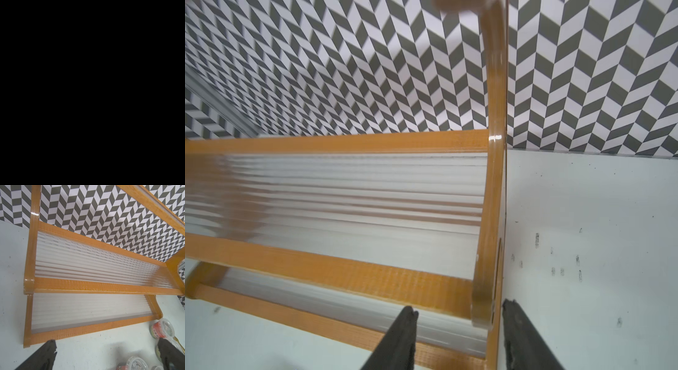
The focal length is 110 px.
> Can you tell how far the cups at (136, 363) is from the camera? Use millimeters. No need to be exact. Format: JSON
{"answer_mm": 274}
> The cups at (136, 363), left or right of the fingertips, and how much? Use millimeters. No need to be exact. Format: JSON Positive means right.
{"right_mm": 90}
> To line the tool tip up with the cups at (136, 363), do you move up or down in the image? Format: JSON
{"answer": "down"}
